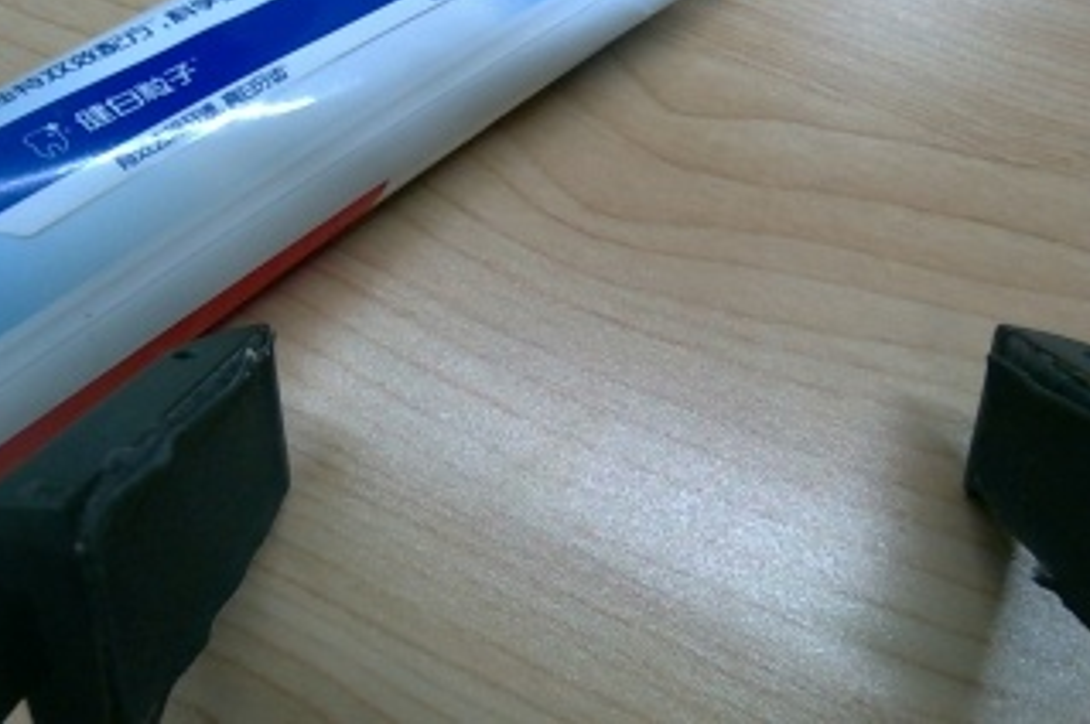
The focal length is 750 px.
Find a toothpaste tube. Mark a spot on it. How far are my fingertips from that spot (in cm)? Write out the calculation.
Where the fingertips would meet: pixel (617, 356), depth ≈ 11.2 cm
Toothpaste tube: pixel (70, 223), depth ≈ 8.5 cm
Ahead = object depth - fingertip depth = 8.5 - 11.2 = -2.7 cm
Right of the fingertips ≈ -6.5 cm
Down from the fingertips ≈ -1.7 cm
Straight-line distance = √(ahead² + right² + down²) = √((-2.7)² + (-6.5)² + (-1.7)²) = 7.2 cm
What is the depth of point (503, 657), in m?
0.091
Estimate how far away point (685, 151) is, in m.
0.125
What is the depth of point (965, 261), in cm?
11.5
